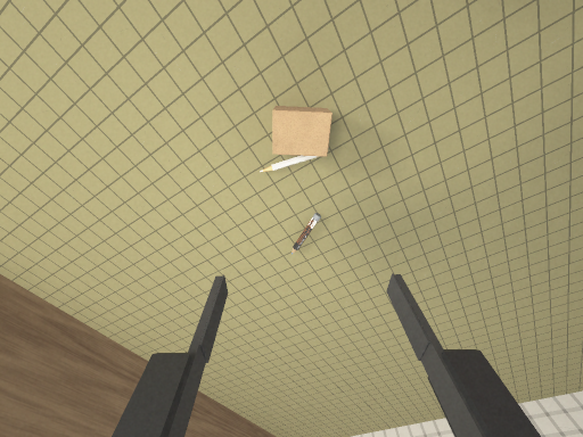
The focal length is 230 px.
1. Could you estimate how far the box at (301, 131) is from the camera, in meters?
Roughly 0.242 m
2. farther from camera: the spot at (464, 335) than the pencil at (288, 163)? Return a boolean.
True
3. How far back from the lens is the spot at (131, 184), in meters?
Roughly 0.326 m
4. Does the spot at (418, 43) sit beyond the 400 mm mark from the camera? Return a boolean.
False
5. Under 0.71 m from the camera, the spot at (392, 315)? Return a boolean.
True
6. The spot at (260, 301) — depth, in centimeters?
Roughly 45.0 cm
